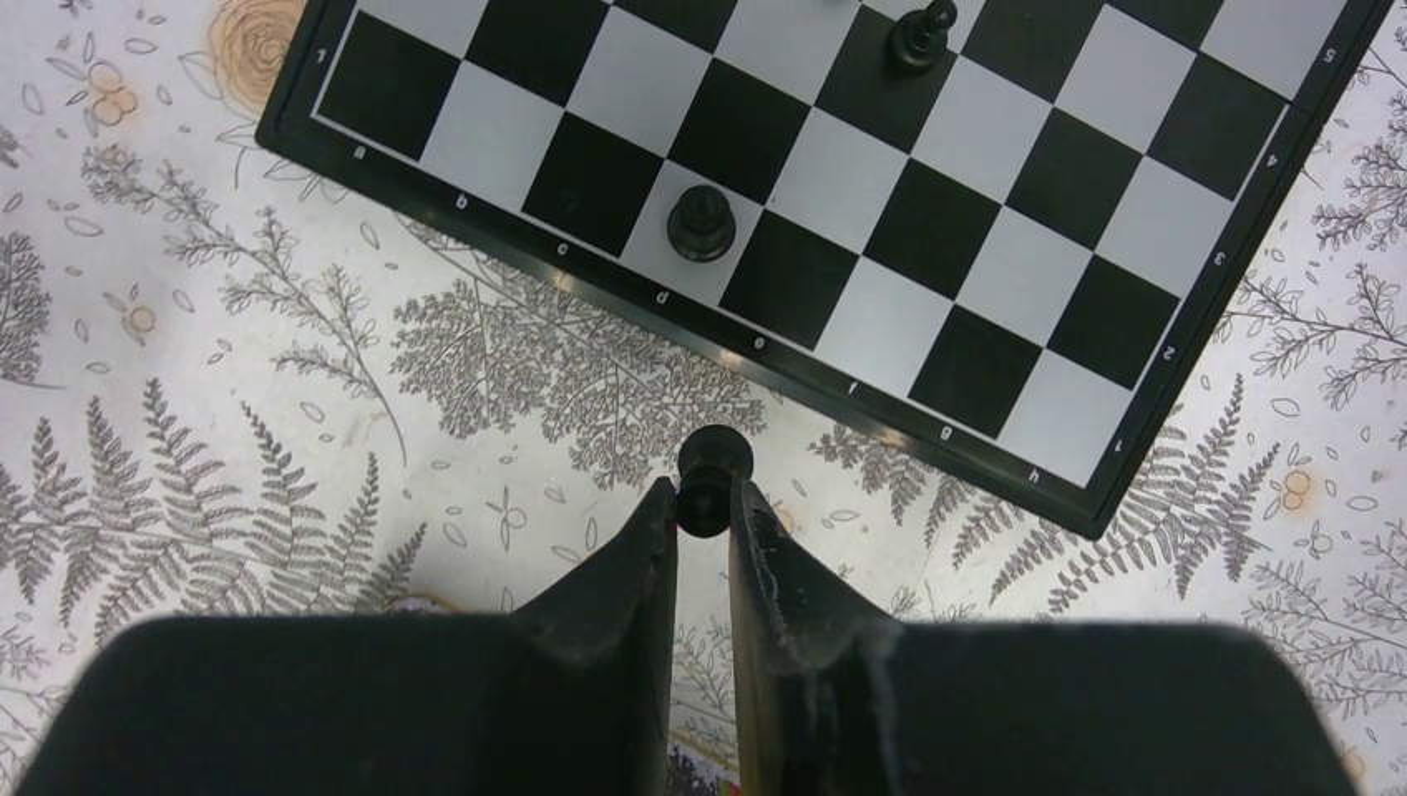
### Grasp planning: width of the black pawn at pixel column 701, row 216 in inches? Answer in a sentence.
To fit around the black pawn at pixel column 701, row 216, the fingers should spread 0.7 in.

### What's the depth of the board in this frame in inches? Answer in a sentence.
The camera sees the board at a depth of 8.3 in.

### Please tell me the depth of the black pawn at pixel column 701, row 216 as seen from the camera. Use inches. Answer in a sentence.
The camera is separated from the black pawn at pixel column 701, row 216 by 7.8 in.

